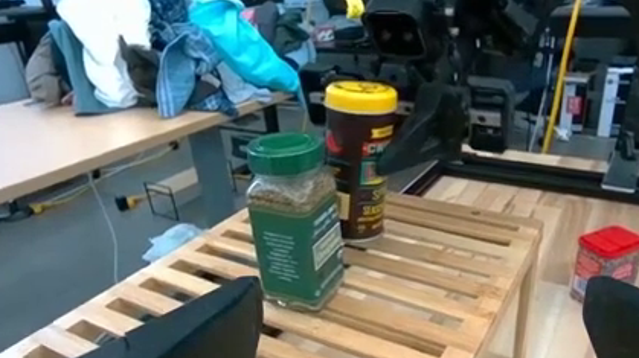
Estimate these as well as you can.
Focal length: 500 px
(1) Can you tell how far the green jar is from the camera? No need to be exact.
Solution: 282 mm.
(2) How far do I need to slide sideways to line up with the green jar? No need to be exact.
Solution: 59 mm to the left.
